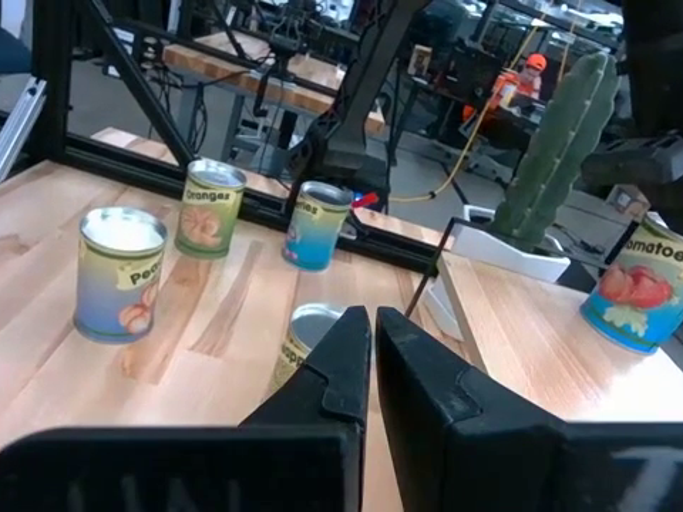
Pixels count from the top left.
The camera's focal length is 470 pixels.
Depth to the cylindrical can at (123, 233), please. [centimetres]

37.1 centimetres.

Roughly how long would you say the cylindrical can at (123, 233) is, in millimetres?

114 millimetres.

